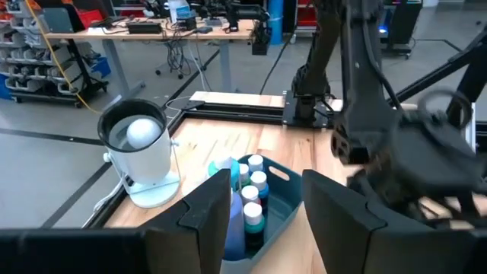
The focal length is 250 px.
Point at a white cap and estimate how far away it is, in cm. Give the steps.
Location: (253, 208)
Edge pixels: (253, 202), (253, 224)
Span in the image = 224 - 202 = 22 px
Real span ≈ 3.1 cm
Distance = focal length × real span / span in the image = 250 × 3.1 / 22 = 35.2 cm
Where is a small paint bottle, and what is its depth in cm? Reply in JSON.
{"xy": [259, 177], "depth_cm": 41.5}
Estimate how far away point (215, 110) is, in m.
0.791
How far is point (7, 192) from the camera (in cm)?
172.0
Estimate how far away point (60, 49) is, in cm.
240.9
